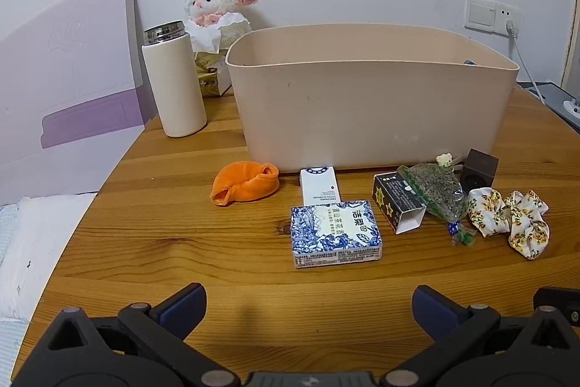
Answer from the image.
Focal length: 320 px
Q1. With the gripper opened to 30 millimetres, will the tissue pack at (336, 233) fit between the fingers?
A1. No.

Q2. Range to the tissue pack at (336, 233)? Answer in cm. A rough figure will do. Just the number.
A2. 22

